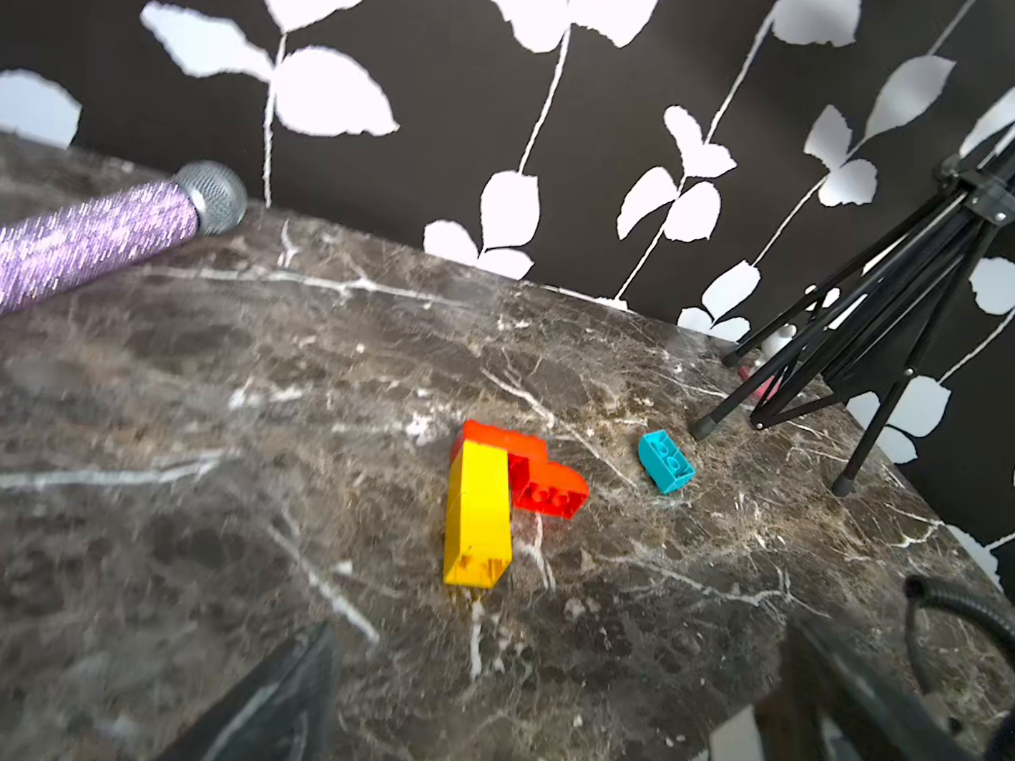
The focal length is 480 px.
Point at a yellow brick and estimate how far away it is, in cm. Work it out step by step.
Pixel: (481, 494)
Endpoints: (447, 513), (510, 516)
Apparent size = sqrt((510 - 447)^2 + (516 - 513)^2) = 63 px
True size ≈ 3.8 cm
Depth = focal length * true size / apparent size = 480 * 3.8 / 63 = 29.0 cm
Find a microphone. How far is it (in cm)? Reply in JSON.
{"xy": [37, 264], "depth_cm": 27.6}
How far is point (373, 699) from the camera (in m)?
0.228
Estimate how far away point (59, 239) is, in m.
0.285
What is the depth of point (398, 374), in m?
0.385
